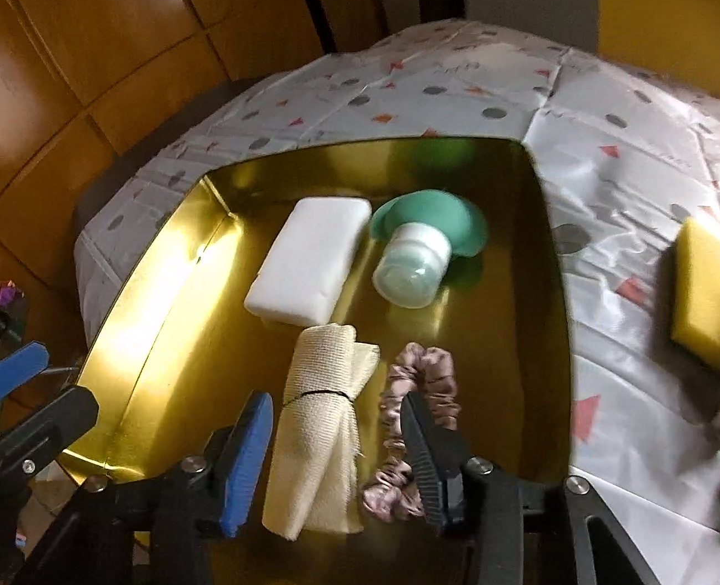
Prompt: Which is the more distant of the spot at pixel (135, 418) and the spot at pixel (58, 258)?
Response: The spot at pixel (58, 258).

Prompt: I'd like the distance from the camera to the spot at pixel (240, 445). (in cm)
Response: About 8.1 centimeters.

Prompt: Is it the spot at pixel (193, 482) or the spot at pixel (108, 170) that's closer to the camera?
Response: The spot at pixel (193, 482).

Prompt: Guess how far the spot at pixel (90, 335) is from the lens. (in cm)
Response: About 27.9 centimeters.

